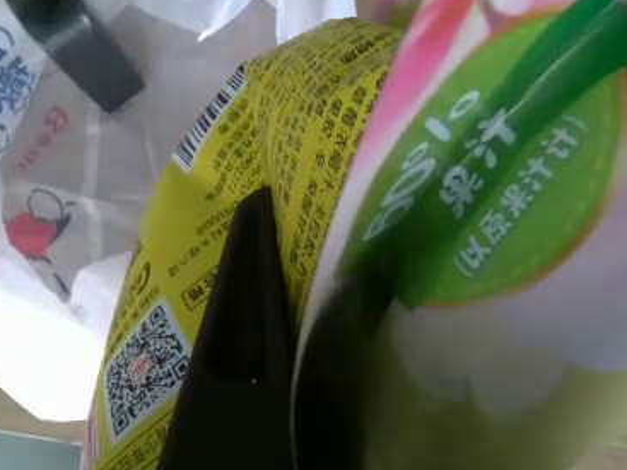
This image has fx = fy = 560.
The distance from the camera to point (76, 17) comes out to 0.296m.
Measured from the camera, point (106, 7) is 0.304m away.
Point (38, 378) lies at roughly 0.279m from the camera.
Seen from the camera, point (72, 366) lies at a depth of 0.290m.
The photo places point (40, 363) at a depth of 0.281m.
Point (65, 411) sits 0.282m from the camera.
